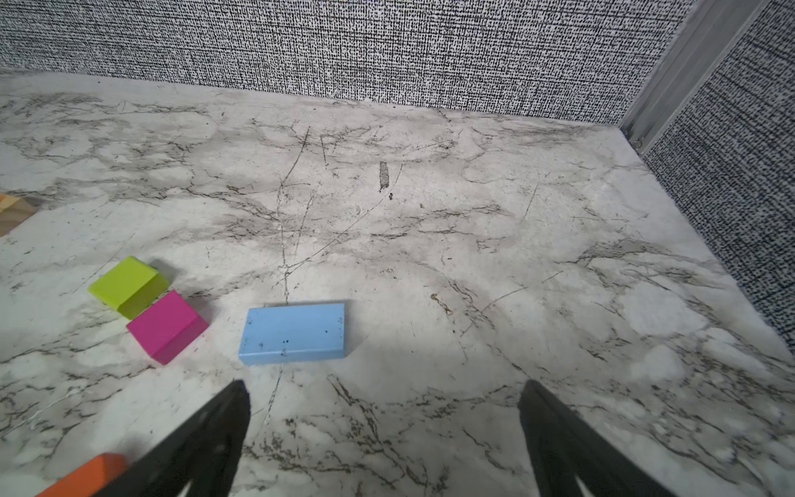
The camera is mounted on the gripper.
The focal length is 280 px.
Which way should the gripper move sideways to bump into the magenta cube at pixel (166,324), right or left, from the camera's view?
left
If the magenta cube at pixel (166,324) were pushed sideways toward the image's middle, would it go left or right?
right
